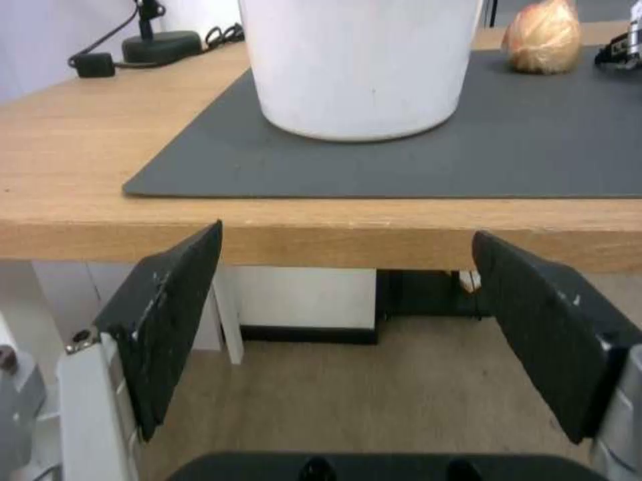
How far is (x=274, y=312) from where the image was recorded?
3.795 ft

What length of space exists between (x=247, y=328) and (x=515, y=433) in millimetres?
874

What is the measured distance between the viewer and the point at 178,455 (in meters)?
0.912

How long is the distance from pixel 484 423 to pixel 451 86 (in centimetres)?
89.6

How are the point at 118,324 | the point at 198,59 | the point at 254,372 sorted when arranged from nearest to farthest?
the point at 118,324, the point at 198,59, the point at 254,372

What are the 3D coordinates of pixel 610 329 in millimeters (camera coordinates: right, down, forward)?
(69, 15, 76)

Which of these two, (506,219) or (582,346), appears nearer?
(582,346)

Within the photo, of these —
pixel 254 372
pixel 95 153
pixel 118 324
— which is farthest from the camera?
pixel 254 372

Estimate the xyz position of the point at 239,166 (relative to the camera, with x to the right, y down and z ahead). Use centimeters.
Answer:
(-6.2, -4.4, 25.1)

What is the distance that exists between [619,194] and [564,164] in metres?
0.037

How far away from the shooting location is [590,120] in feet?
0.938

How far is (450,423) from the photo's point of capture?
3.070ft

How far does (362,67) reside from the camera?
234 millimetres

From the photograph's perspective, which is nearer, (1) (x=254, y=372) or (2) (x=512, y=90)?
(2) (x=512, y=90)

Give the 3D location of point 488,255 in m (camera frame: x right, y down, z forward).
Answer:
(0.060, 0.004, 0.116)

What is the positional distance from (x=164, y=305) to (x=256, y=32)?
0.696 ft

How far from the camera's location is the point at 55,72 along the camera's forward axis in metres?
0.813

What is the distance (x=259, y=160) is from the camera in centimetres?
25.5

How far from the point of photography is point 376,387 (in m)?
1.030

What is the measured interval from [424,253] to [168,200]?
170mm

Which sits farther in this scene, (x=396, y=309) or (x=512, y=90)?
(x=396, y=309)

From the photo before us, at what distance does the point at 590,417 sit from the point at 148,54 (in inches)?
27.12

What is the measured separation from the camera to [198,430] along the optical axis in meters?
0.958
